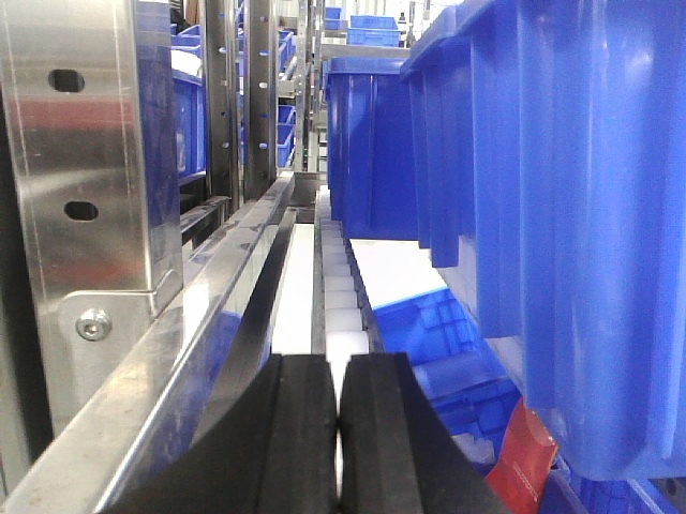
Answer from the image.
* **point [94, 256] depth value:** 9.0 inches
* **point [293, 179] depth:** 39.6 inches
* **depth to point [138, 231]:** 9.0 inches
